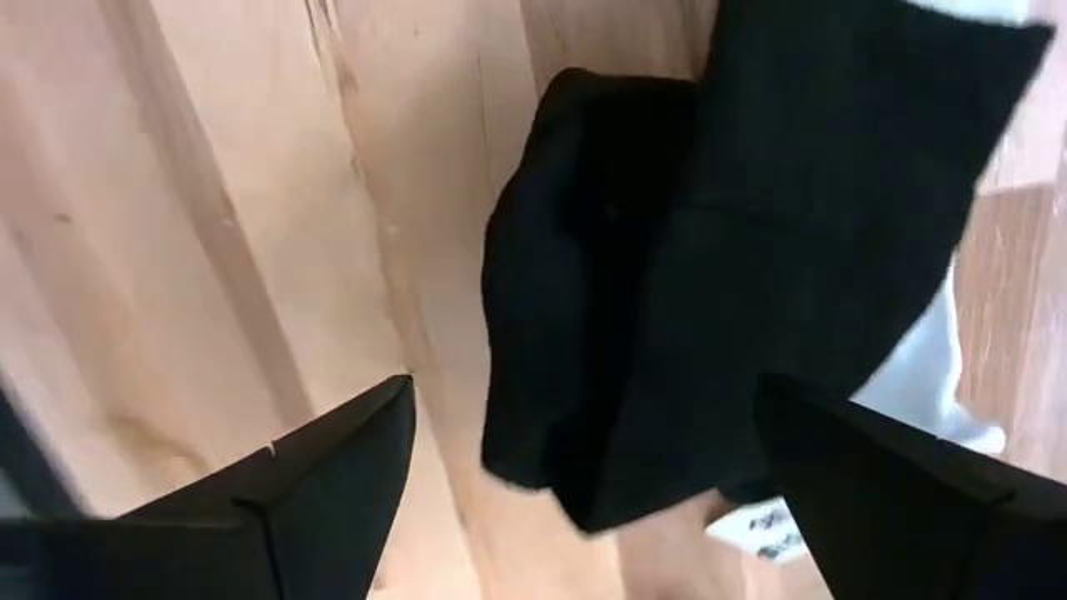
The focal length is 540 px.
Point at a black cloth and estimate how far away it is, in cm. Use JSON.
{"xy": [732, 250], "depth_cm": 13.1}
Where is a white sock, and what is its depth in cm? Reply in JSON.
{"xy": [934, 375], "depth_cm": 15.7}
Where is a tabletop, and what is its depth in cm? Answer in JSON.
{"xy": [199, 217], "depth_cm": 15.9}
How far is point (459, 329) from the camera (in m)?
0.17
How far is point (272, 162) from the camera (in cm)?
15.2
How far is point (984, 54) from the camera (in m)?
0.12
